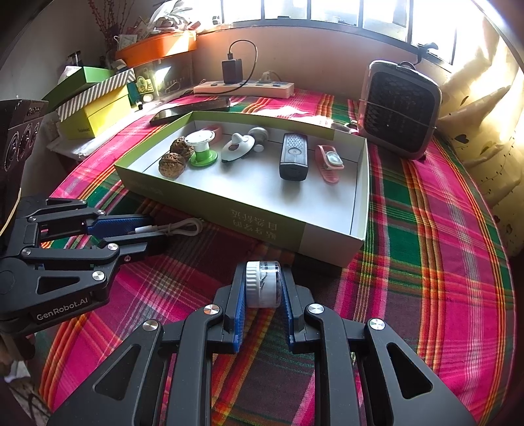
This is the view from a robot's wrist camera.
narrower than 0.3 inches, the small round jar near (263, 283)? Return a boolean. False
What's the spatial distance between the small heater near (399, 107) and the power strip near (243, 89)? (Unit: inches) Digits only. 13.4
